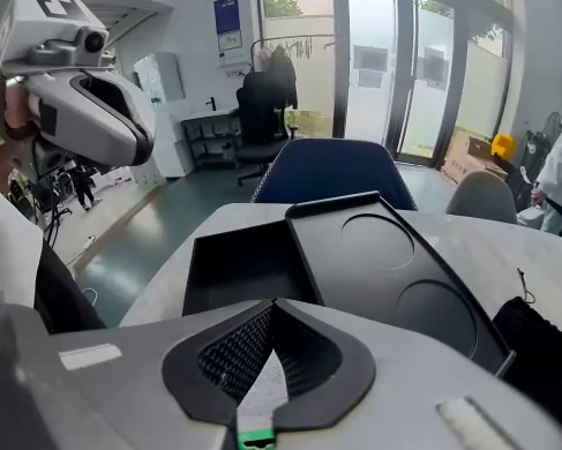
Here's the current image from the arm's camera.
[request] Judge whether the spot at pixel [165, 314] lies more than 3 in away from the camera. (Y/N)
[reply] Y
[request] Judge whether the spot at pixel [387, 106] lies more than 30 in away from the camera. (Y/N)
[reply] Y
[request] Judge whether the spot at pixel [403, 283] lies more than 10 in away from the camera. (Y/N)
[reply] N
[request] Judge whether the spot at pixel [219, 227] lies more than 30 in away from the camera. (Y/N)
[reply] N
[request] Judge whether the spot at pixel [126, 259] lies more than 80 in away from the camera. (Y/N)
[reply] N
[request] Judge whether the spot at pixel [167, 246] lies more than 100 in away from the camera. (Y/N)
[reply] N
